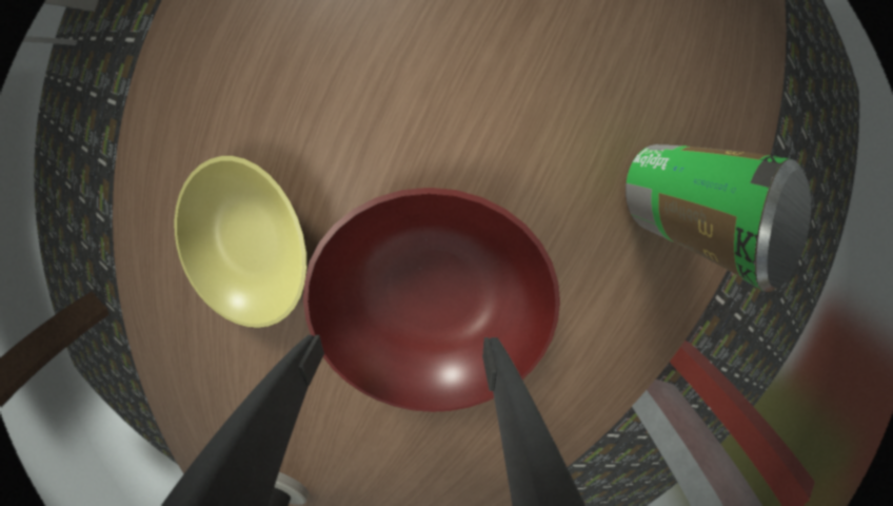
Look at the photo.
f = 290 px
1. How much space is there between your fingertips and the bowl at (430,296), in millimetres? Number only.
64
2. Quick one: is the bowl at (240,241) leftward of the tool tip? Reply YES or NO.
YES
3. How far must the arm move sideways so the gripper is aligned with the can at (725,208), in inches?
right 6
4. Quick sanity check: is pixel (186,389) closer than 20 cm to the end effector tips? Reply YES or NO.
NO
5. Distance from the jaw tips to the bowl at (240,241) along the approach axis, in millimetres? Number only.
64
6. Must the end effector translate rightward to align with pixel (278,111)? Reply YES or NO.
NO
